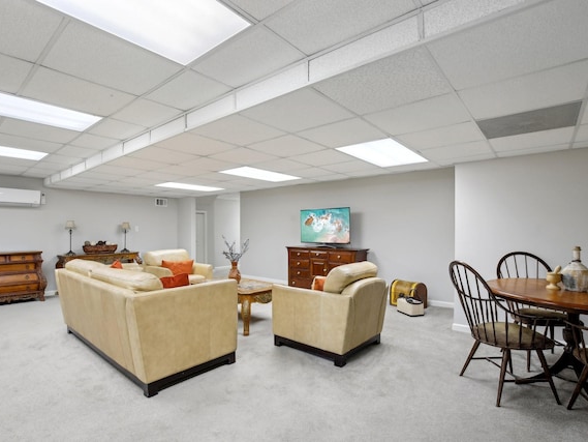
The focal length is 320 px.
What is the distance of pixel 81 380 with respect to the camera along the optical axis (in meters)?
2.73

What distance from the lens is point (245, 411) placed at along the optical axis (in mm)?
2303

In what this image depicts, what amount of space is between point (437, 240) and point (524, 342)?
10.2 ft

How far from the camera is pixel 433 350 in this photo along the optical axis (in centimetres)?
355

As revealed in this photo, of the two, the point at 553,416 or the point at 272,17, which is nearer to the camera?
the point at 272,17

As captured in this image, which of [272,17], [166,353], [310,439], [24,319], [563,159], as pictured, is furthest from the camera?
[24,319]

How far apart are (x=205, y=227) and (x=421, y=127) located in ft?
26.4

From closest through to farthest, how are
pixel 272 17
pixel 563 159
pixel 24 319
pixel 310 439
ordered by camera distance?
pixel 272 17 < pixel 310 439 < pixel 563 159 < pixel 24 319

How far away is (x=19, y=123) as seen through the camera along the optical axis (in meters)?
3.02

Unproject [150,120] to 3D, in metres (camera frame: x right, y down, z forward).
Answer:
(-1.44, -1.00, 3.10)

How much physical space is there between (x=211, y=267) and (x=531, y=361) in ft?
15.8

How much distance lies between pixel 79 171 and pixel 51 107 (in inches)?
104

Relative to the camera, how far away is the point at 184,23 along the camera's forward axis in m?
1.64

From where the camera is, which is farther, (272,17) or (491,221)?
(491,221)

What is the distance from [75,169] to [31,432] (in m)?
4.23

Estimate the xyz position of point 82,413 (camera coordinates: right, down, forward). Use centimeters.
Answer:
(-154, 140, 224)

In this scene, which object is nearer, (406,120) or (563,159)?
(406,120)

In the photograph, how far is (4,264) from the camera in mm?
5578

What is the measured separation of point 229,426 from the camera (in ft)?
6.96

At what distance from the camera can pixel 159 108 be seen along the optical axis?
2.78m

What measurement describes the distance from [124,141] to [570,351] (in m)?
5.03

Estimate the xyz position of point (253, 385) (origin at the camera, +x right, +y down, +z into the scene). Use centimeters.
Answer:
(-35, 140, 268)

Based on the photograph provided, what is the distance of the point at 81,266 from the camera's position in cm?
359
